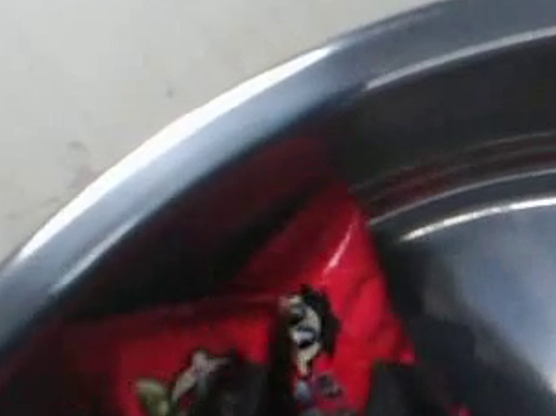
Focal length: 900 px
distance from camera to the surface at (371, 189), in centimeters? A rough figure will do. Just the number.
13
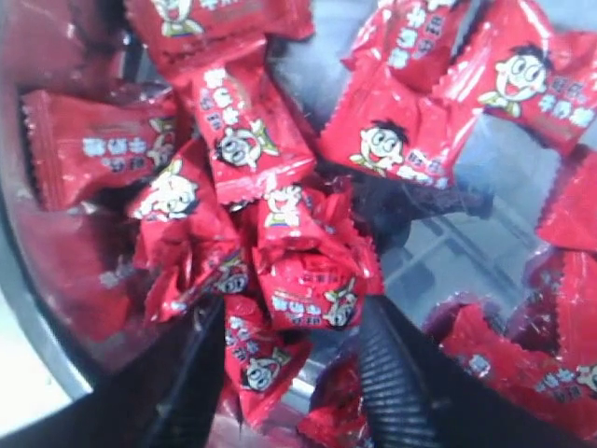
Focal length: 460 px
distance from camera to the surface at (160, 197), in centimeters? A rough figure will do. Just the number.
12
